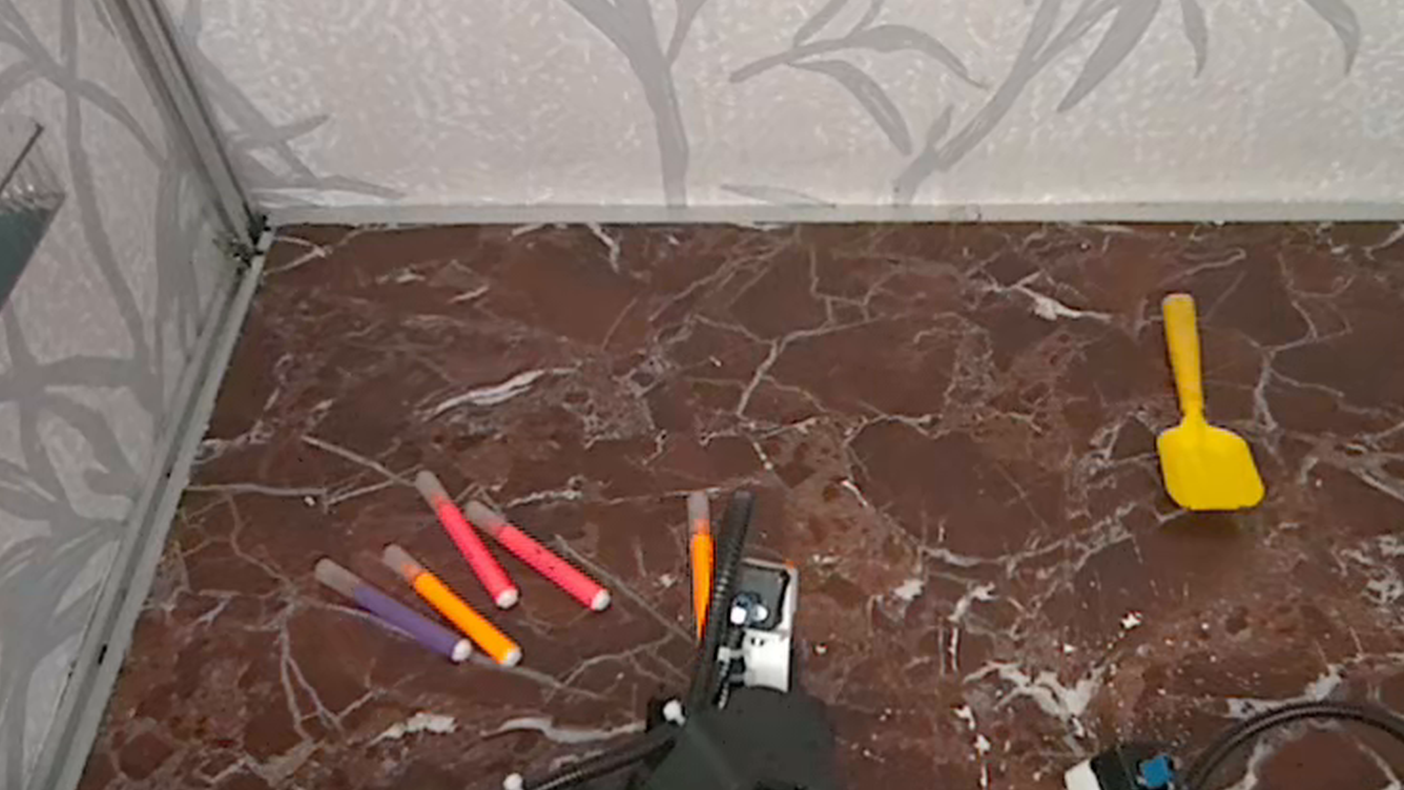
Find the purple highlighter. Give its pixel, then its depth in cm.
(336, 579), 100.1 cm
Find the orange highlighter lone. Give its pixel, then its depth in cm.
(502, 647), 96.5 cm
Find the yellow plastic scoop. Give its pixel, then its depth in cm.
(1206, 466), 106.0 cm
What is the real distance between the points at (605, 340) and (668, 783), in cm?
57.2
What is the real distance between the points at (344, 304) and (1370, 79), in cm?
88.6
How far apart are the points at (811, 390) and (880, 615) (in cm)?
21.0
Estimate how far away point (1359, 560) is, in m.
1.024
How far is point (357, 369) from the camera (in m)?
1.136
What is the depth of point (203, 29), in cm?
112.0
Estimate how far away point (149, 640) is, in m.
0.981
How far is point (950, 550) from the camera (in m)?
1.025
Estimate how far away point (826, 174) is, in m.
1.249
